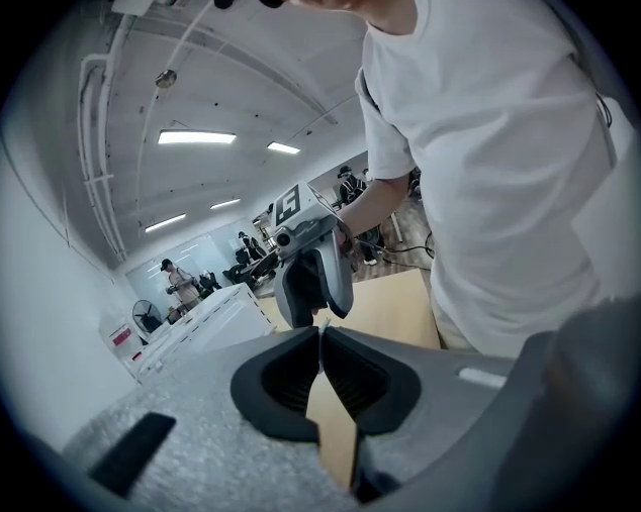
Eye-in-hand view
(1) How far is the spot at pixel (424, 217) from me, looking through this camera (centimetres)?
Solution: 286.4 centimetres
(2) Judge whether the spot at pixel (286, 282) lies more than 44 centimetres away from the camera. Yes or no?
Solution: no
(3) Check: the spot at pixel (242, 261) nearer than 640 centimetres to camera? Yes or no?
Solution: yes
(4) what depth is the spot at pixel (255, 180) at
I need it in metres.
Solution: 5.312 metres
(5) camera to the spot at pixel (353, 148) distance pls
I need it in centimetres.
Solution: 409.3 centimetres
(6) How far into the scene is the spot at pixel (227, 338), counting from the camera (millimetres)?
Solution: 408 millimetres
